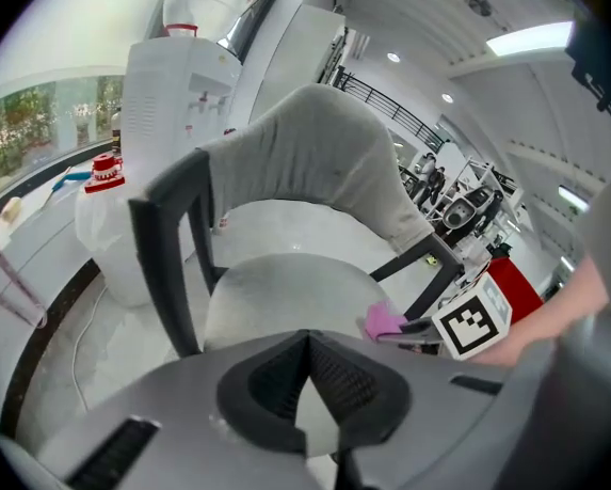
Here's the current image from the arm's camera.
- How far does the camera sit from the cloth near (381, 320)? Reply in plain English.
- That's 25.6cm.
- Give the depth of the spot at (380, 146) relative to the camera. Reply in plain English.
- 34.5cm from the camera.
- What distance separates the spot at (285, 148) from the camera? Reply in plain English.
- The camera is 28.7cm from the spot at (285, 148).
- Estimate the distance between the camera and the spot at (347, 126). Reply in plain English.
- That's 31.4cm.
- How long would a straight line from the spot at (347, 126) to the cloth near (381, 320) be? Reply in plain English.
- It comes to 41.3cm.
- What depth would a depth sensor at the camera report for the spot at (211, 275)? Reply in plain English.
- It's roughly 27.6cm from the lens.
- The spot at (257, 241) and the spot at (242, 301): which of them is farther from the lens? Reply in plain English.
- The spot at (257, 241).
